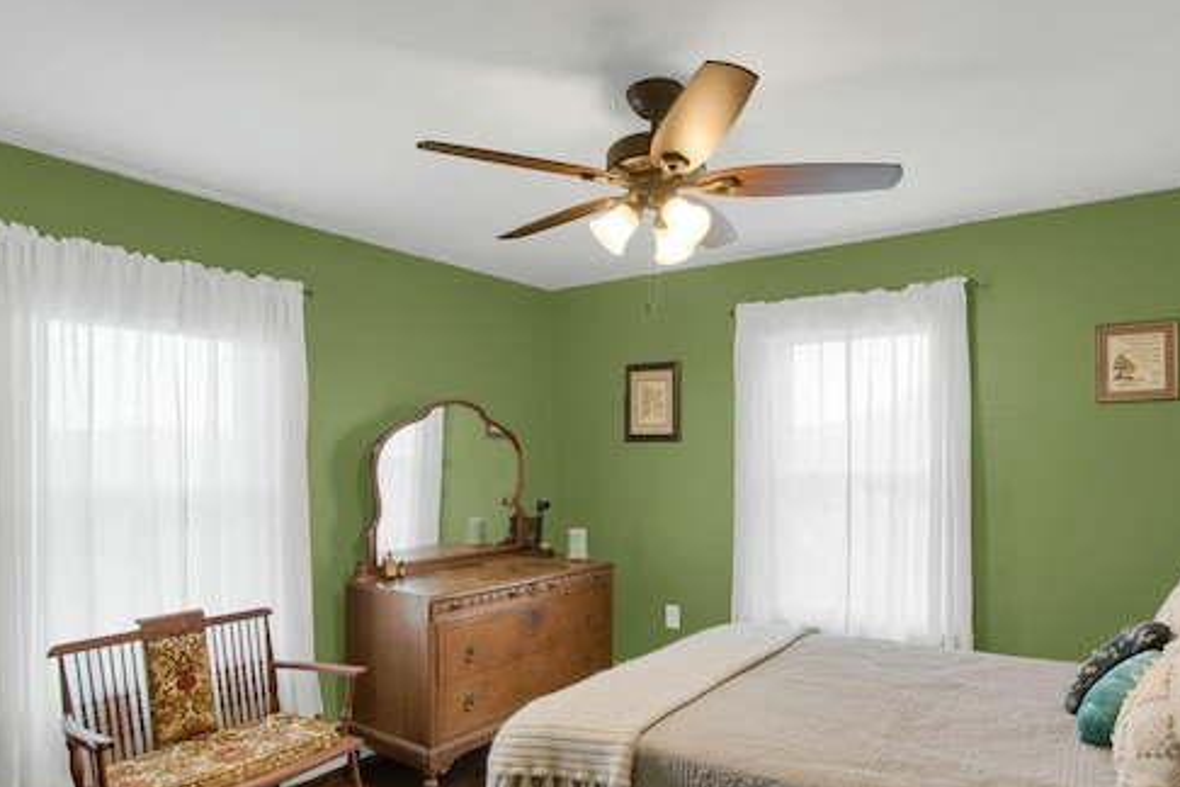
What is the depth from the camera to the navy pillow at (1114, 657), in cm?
203.5
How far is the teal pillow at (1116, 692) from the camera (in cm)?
187.1
